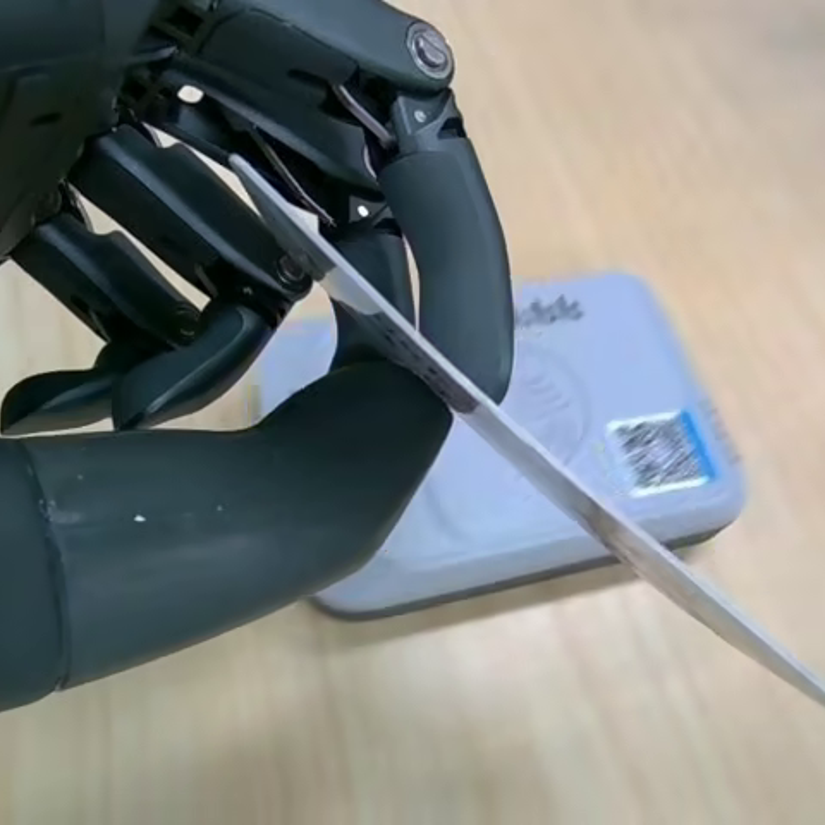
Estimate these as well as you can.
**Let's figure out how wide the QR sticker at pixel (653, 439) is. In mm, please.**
21

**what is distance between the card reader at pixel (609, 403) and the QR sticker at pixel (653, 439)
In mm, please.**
14

